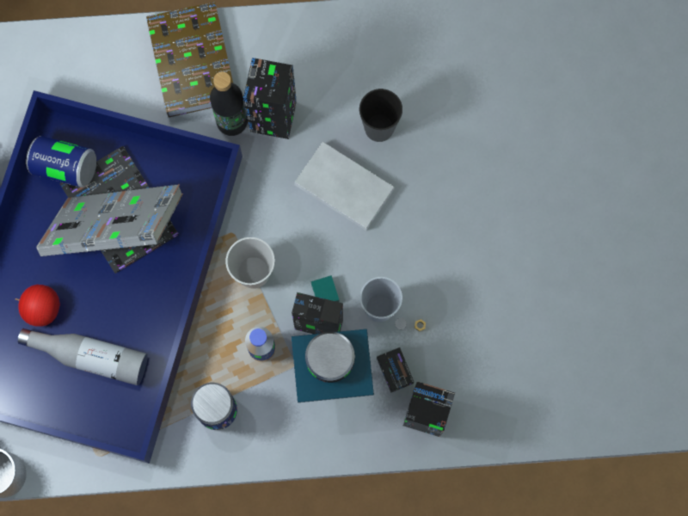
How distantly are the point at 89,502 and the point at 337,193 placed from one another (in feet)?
3.902

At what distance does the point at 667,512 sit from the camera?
133.67 inches

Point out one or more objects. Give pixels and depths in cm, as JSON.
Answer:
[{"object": "book", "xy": [187, 56], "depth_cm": 269.9}]

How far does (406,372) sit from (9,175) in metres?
0.811

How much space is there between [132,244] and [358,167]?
0.460 meters

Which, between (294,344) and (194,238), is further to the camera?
(194,238)

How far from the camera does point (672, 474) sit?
11.203 feet

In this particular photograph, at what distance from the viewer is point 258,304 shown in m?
2.628

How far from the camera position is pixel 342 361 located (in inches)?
95.86

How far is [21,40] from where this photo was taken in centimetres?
273.9

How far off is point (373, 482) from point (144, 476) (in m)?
0.964

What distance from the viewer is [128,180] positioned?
2.665 m

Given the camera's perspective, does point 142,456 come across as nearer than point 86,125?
Yes

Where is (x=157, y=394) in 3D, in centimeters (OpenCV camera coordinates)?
(-33.1, 24.2, 251.7)

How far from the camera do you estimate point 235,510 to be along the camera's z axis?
3.394 m

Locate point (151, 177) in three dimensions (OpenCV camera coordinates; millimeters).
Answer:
(-363, -152, 2678)

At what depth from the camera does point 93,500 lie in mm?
3398
